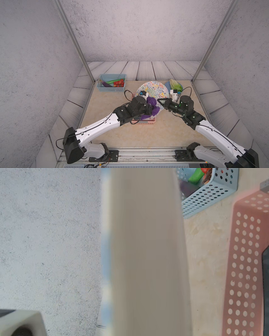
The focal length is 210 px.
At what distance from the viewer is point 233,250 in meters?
0.345

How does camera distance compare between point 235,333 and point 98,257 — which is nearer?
point 235,333

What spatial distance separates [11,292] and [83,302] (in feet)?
0.624

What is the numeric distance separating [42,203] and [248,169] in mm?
600

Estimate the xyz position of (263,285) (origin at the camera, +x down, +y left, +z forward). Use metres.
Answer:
(0.057, -0.229, 0.343)

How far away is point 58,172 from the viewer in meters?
0.726

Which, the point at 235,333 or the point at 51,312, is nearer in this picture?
the point at 235,333

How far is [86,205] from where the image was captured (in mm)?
744

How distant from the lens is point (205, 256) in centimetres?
54.2

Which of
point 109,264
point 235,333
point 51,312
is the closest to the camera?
point 109,264

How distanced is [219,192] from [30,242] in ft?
1.819

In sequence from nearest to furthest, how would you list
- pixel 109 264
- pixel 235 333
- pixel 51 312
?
pixel 109 264 < pixel 235 333 < pixel 51 312

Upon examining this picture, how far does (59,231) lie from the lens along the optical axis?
0.713 metres

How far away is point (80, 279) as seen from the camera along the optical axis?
2.358ft

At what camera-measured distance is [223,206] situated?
503 mm

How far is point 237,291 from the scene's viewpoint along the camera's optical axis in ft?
1.116

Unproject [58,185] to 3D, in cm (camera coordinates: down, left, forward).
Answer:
(-20.0, 23.6, 72.3)

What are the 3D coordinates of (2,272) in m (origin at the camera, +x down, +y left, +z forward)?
(0.049, 0.350, 0.659)

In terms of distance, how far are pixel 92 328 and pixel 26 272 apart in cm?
25.0

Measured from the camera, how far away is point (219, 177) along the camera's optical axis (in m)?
0.446

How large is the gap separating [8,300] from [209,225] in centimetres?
58.1

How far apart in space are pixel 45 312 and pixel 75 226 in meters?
0.251
